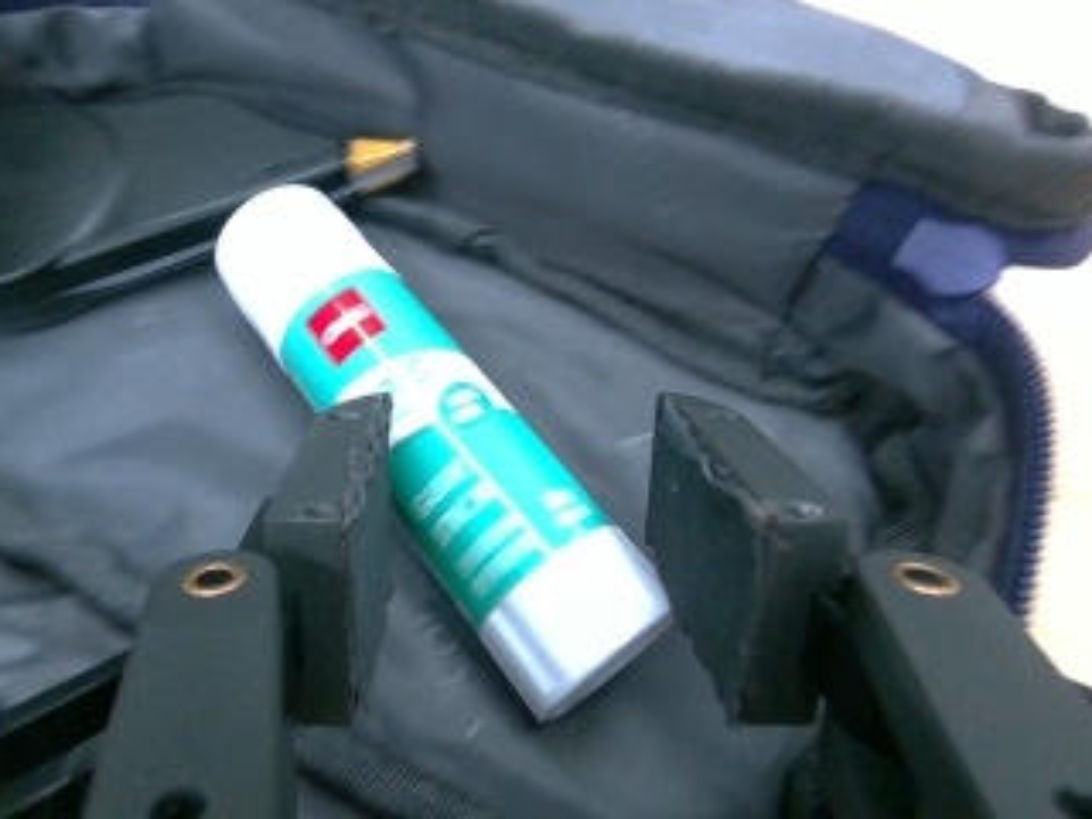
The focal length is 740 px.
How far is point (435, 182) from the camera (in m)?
0.150
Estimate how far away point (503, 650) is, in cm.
9.6
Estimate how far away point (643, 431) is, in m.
0.129
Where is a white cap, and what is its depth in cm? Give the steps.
Pixel: (291, 243)
Edges: (236, 300), (343, 215)
Apparent size = sqrt((343 - 236)**2 + (300 - 215)**2) = 137 px
True size ~ 2.4 cm
Depth = focal length * true size / apparent size = 740 * 2.4 / 137 = 13.0 cm
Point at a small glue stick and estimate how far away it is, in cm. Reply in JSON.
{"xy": [540, 571], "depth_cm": 9.4}
